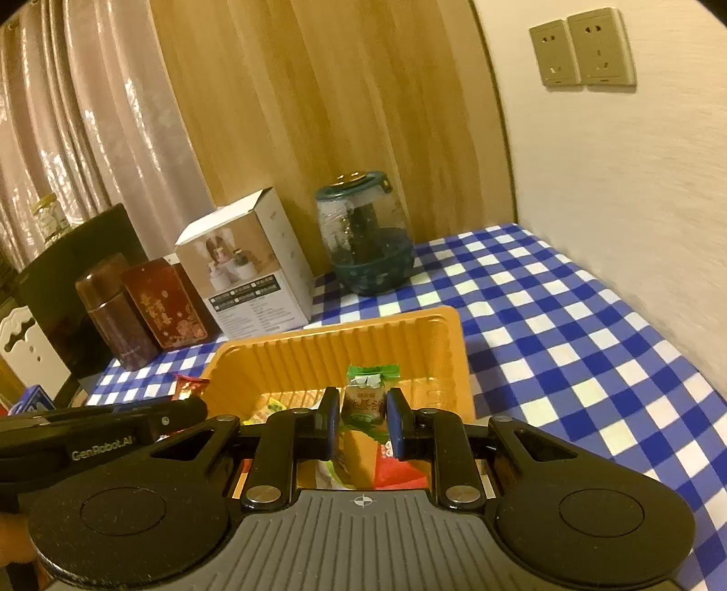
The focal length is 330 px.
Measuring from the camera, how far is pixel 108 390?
1.590 feet

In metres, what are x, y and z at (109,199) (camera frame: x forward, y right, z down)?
(1.176, -1.165, -0.530)

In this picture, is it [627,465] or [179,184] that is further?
[179,184]

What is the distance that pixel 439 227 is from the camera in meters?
0.578

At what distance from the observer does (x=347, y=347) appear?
13.49 inches

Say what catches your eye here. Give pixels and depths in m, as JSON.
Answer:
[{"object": "green snack packet", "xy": [368, 391], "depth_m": 0.135}]

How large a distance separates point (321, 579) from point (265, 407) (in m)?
0.333

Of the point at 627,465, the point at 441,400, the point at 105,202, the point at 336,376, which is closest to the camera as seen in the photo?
the point at 627,465

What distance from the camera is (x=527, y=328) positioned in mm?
350

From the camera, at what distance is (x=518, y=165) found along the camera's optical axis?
0.506 metres

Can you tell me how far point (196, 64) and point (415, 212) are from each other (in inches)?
17.76

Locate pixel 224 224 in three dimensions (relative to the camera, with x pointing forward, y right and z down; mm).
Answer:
(395, -175, -114)

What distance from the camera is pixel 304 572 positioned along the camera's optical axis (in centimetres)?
3.9

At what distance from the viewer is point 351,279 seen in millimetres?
481

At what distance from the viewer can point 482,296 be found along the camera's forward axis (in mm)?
424

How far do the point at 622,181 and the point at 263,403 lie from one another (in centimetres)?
48.4

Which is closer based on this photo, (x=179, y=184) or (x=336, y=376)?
(x=336, y=376)

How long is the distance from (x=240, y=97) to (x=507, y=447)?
21.99 inches
